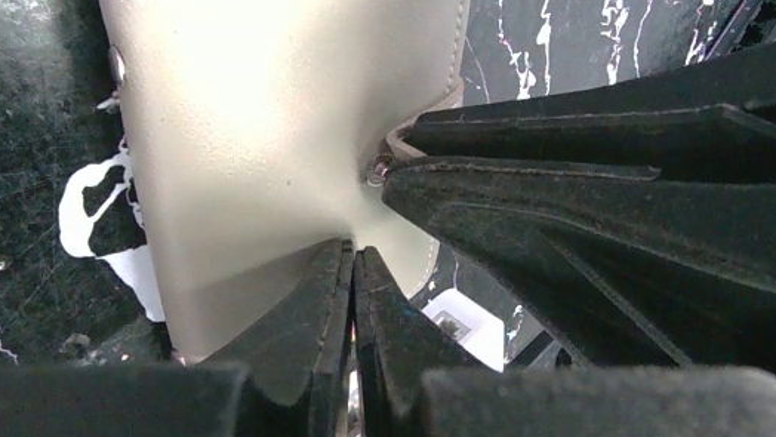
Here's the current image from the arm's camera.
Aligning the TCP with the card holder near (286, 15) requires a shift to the left.
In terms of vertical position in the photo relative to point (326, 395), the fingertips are further up.
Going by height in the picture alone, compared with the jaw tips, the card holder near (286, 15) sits higher.
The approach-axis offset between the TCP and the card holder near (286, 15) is 1.0 centimeters.
